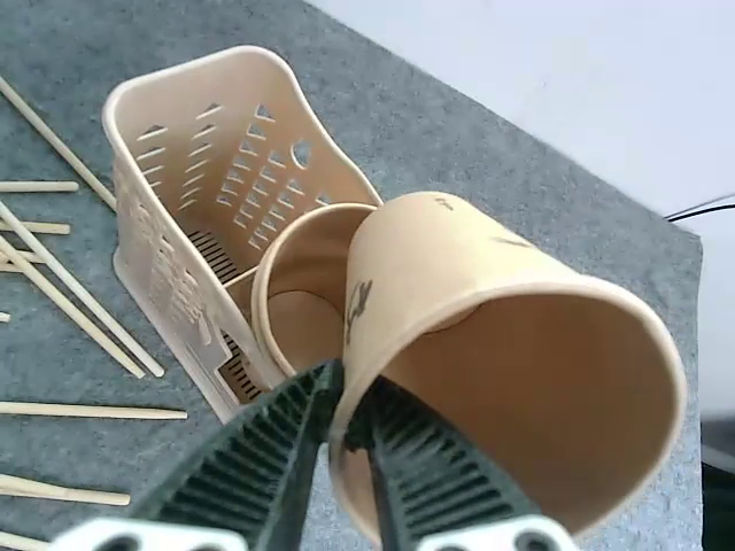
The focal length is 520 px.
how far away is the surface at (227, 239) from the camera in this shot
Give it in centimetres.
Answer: around 34.9 centimetres
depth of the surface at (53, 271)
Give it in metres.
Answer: around 0.293 metres
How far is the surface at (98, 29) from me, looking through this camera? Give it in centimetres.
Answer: around 35.3 centimetres
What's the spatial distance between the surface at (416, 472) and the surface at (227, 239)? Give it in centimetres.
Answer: around 28.2 centimetres
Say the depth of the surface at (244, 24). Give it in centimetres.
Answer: around 41.1 centimetres
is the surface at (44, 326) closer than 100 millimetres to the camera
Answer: no
